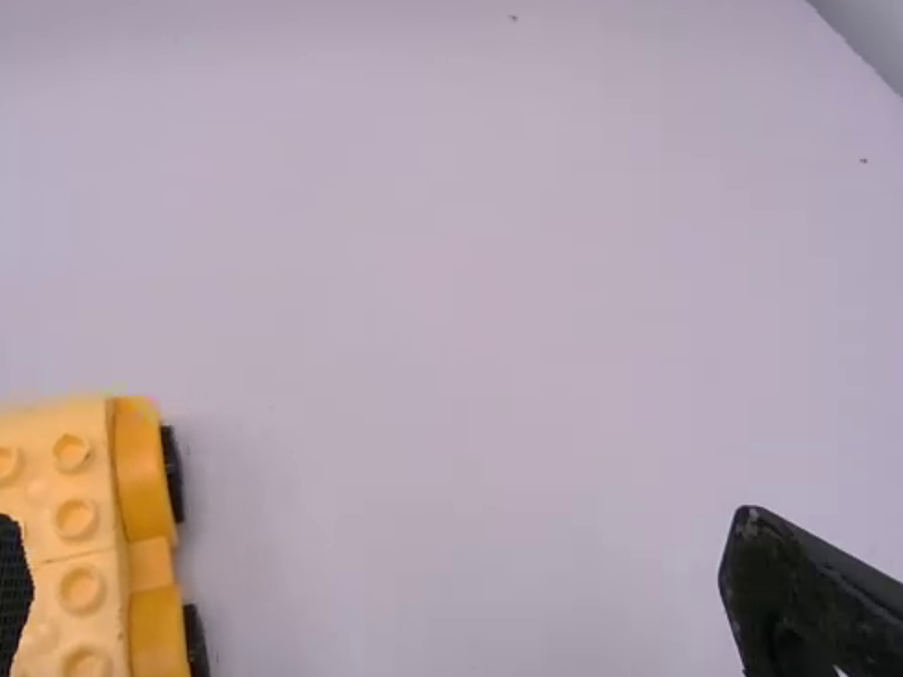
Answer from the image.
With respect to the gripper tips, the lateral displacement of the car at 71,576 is 6.4 cm left.
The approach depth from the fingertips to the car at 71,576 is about 4.2 cm.
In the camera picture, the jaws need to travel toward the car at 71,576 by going down.
